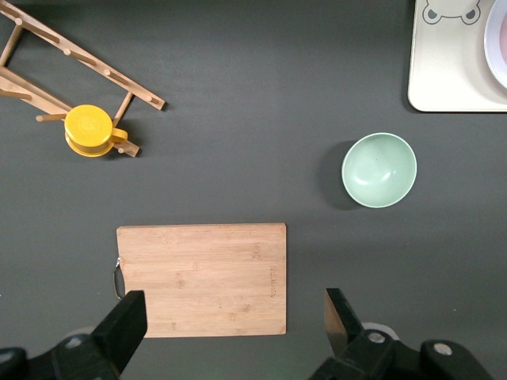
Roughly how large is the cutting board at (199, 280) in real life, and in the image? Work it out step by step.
True size: about 32.3 cm
Opposite edges: (124, 282), (285, 279)
Size in the image = sqrt((285 - 124)^2 + (282 - 279)^2) = 161 px
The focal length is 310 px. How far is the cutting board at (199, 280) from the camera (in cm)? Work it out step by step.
Distance from the camera = focal length * true size / size in the image = 310 * 32.3 / 161 = 62.2 cm
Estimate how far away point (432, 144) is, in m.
0.591
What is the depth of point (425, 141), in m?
0.590
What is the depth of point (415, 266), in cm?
63.4
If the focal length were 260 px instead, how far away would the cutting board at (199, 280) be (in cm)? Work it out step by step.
Distance from the camera = focal length * true size / size in the image = 260 * 32.3 / 161 = 52.2 cm
